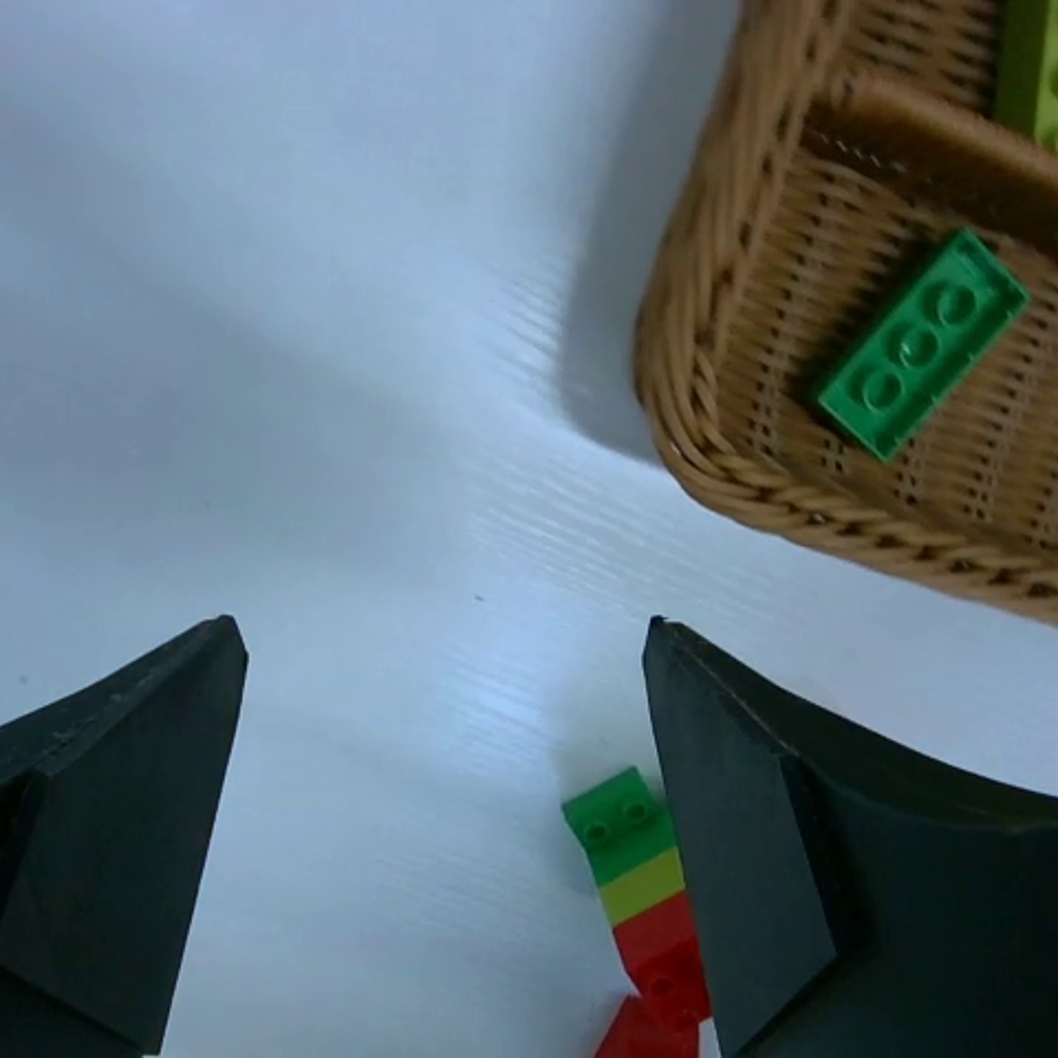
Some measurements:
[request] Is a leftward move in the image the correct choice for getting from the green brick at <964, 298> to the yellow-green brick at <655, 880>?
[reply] yes
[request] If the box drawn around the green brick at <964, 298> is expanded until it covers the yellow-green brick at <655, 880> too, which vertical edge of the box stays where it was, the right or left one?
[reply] right
